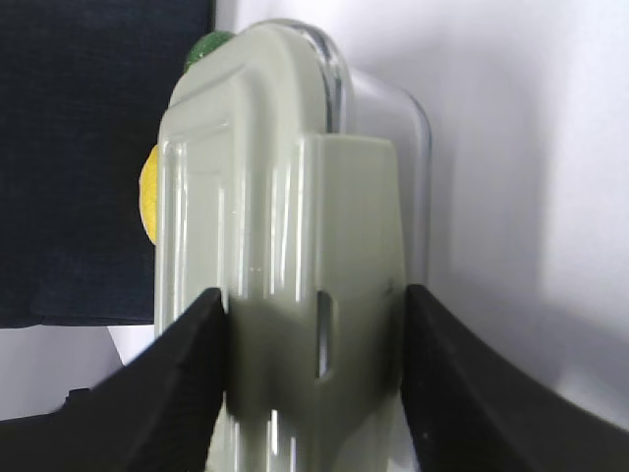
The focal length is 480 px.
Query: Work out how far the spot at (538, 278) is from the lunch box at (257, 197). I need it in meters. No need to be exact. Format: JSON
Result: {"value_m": 0.07}
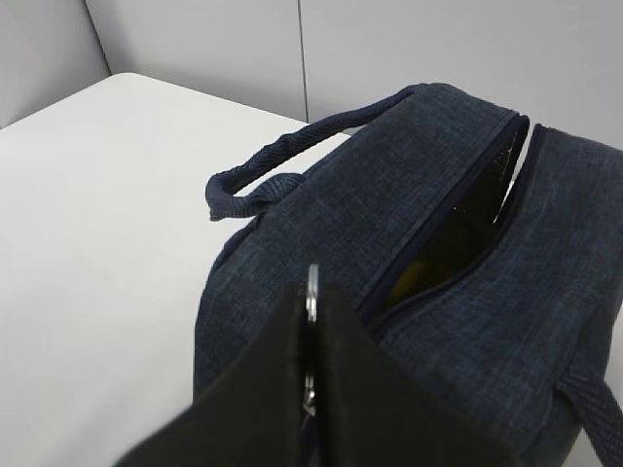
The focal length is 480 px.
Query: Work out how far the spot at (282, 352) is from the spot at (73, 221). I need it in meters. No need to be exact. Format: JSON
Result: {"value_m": 0.50}
